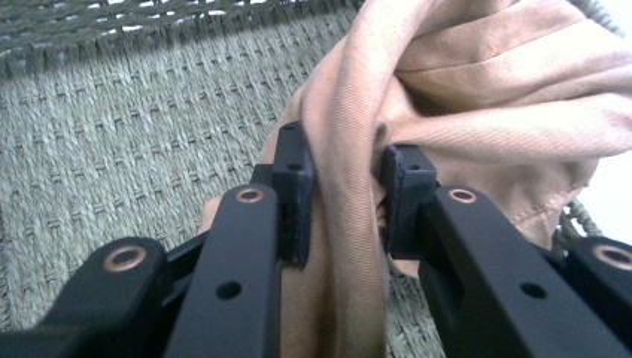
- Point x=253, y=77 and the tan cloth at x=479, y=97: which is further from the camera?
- Point x=253, y=77.
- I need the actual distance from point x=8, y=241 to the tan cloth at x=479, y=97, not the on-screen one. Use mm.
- Around 224 millimeters.
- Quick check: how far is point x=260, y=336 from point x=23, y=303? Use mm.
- Around 173 millimeters.
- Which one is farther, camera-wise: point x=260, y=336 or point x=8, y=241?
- Point x=8, y=241.
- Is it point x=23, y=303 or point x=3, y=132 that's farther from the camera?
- Point x=3, y=132.
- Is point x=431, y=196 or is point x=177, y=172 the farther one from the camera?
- Point x=177, y=172.
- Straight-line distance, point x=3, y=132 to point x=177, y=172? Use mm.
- Around 98 millimeters.
